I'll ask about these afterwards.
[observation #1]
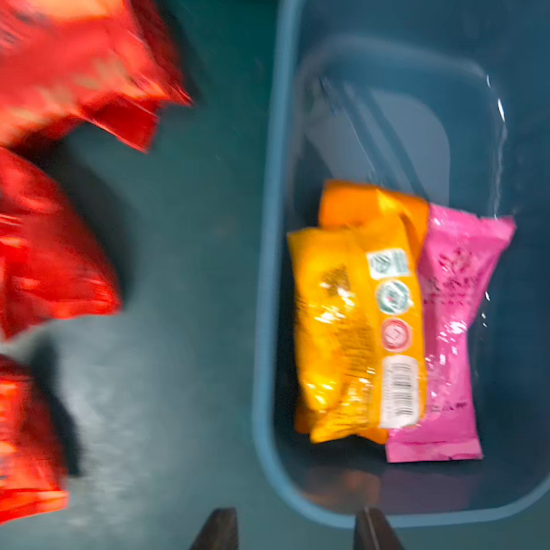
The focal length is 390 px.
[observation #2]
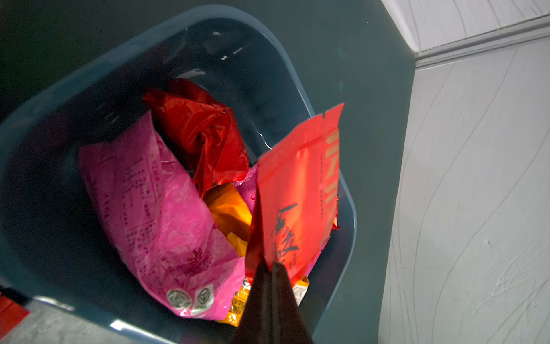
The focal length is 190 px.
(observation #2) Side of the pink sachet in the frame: left.
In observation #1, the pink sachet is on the right.
